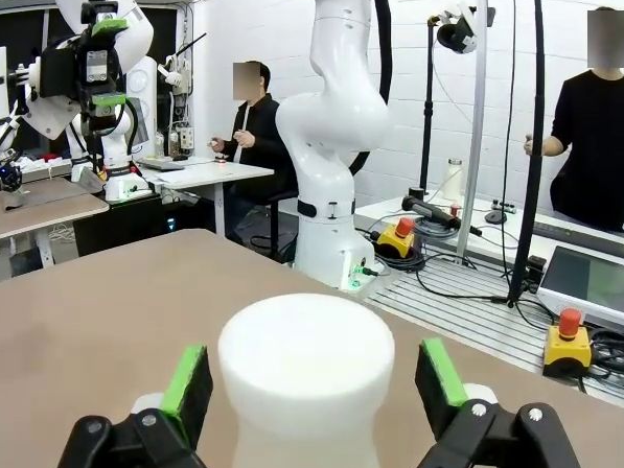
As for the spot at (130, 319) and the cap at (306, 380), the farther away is the spot at (130, 319).
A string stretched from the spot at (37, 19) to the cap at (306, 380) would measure 4.7 m.
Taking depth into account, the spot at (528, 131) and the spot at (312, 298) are 2.5 m apart.
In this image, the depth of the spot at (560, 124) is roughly 1.3 m.
